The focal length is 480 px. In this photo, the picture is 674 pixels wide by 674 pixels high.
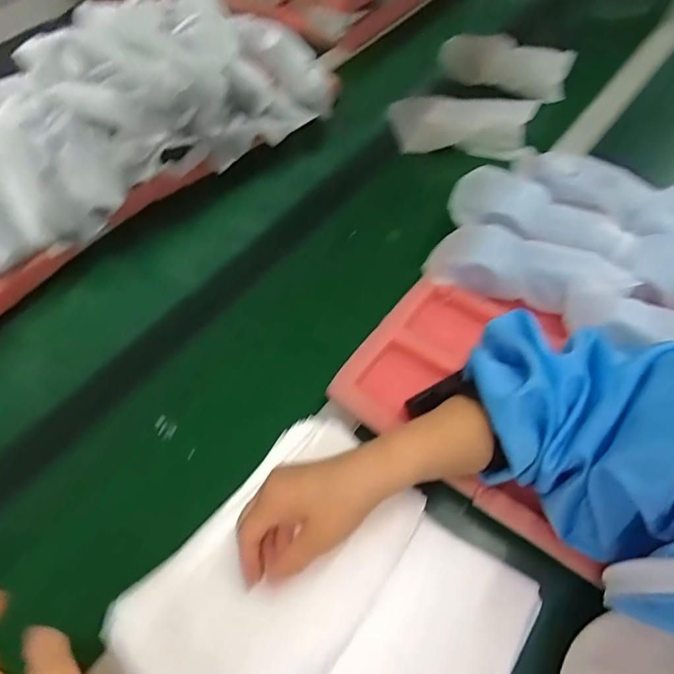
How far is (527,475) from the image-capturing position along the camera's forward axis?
373mm

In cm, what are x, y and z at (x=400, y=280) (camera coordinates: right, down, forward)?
(8.0, -7.1, 59.9)

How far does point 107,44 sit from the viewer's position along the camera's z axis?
0.572 m

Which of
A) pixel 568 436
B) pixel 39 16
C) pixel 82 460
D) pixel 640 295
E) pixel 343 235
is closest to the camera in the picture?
pixel 568 436

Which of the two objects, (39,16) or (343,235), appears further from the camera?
(39,16)

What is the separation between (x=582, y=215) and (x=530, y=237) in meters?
0.070

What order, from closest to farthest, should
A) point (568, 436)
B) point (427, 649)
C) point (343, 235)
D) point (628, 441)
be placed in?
point (628, 441), point (568, 436), point (427, 649), point (343, 235)

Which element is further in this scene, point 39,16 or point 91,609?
point 39,16

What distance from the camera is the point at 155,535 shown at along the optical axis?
509 millimetres

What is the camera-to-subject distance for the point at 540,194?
526mm

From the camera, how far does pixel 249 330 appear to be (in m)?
0.538

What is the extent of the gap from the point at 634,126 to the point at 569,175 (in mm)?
481

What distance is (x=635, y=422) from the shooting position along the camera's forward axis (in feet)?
0.938

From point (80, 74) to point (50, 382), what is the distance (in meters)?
0.407

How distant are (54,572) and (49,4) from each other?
206.9 cm

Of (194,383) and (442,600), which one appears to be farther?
(194,383)

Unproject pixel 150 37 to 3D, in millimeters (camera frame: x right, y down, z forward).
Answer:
(-226, -362, 575)

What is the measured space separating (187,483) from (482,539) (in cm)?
31.5

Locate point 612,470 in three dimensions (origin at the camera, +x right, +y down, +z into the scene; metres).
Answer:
(0.165, 0.080, 0.284)

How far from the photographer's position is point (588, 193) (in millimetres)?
538

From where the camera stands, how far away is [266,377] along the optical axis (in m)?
0.541

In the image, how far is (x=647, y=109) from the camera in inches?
33.42

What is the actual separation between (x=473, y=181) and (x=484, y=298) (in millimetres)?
144
